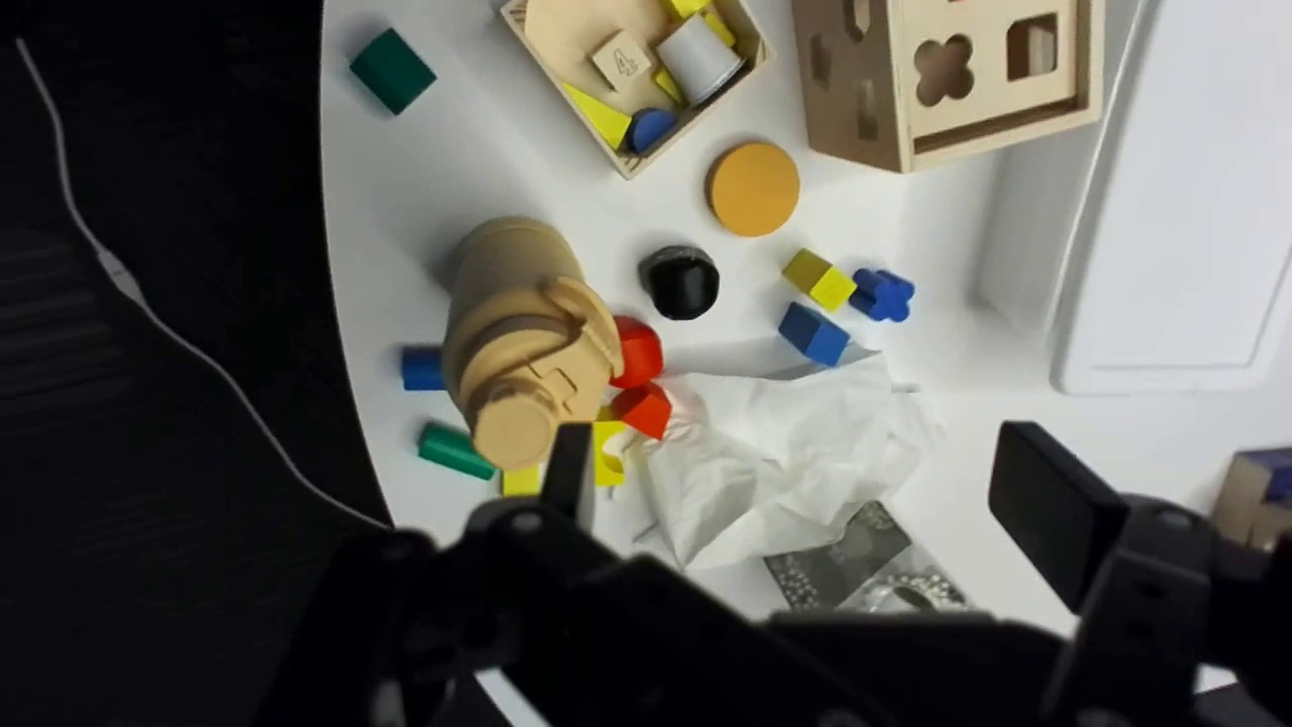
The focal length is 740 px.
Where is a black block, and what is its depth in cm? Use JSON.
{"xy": [682, 283], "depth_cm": 55.8}
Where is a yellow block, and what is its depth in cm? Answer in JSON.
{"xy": [821, 280], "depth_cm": 56.6}
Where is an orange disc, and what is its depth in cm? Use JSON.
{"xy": [753, 189], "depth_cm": 57.3}
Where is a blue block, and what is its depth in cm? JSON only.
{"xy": [813, 333], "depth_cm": 58.4}
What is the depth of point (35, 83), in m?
1.150
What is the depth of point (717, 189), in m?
0.567
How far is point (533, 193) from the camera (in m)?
0.557
